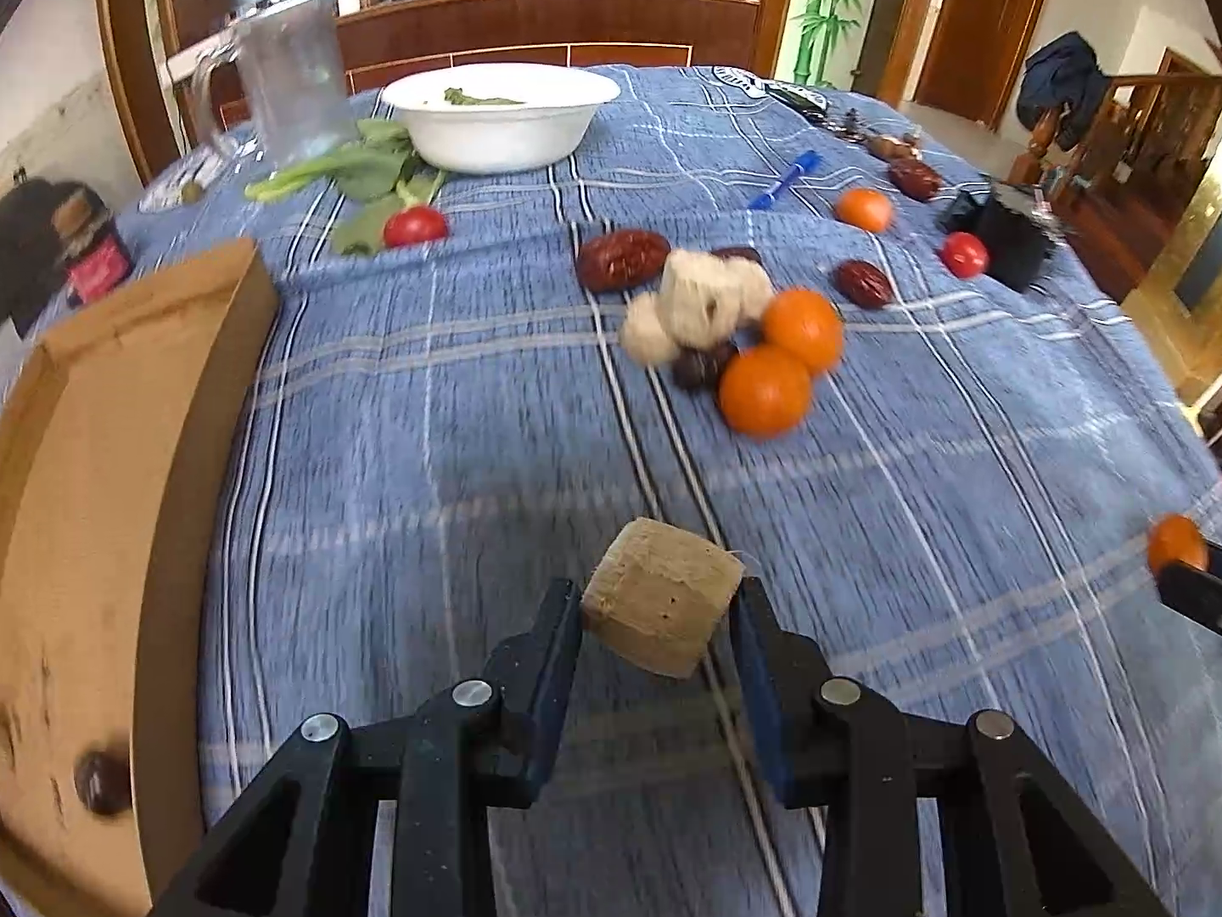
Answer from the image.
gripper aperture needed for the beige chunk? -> roughly 1 in
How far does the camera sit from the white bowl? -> roughly 9 in
